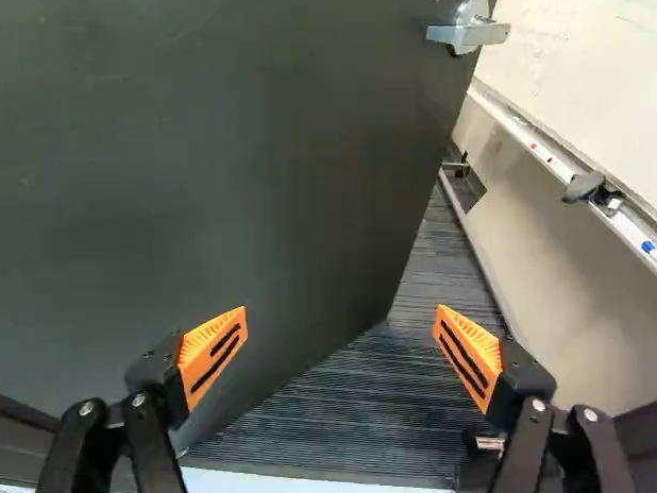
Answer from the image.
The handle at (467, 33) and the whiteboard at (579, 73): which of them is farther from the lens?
whiteboard
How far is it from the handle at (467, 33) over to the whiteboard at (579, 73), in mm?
710
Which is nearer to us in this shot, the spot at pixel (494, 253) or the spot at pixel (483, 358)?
spot at pixel (483, 358)
